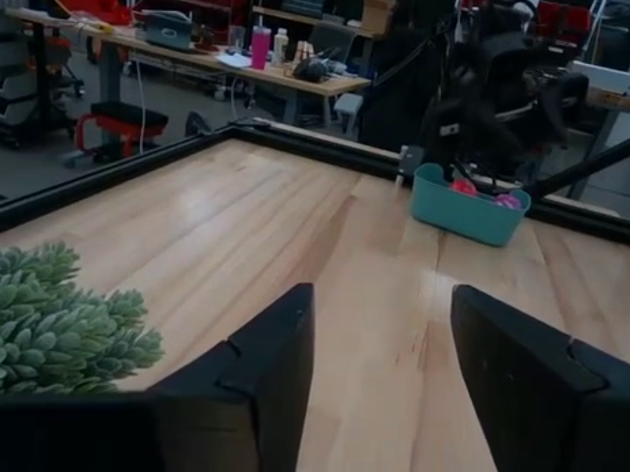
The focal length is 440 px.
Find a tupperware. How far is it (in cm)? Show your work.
Location: (468, 211)
Endpoints: (414, 190), (520, 221)
Span in pixels = sqrt((520 - 414)**2 + (221 - 190)**2) = 110 px
True span ~ 14.0 cm
Distance from the camera = focal length * true span / span in pixels = 440 * 14.0 / 110 = 56.0 cm
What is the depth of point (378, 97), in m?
2.193
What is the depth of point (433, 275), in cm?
48.2
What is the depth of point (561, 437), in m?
0.063
